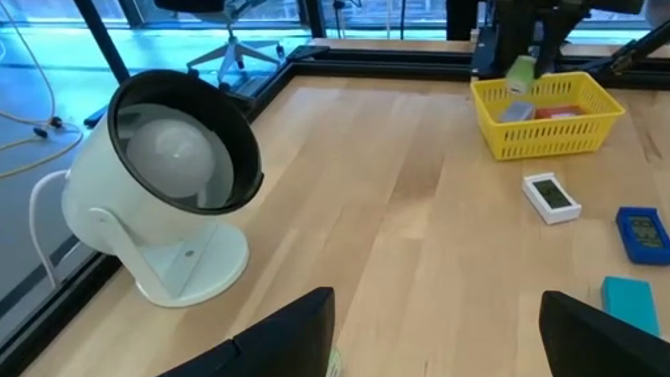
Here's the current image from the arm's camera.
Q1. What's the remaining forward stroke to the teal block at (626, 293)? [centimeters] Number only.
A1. 20.4

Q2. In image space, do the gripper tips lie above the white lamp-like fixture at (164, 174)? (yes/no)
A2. No

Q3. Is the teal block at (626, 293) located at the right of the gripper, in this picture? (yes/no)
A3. Yes

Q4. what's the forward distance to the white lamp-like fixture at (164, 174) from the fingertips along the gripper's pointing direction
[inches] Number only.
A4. 7.7

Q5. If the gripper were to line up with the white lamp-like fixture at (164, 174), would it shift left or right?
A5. left

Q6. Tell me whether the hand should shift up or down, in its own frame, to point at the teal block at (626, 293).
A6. down

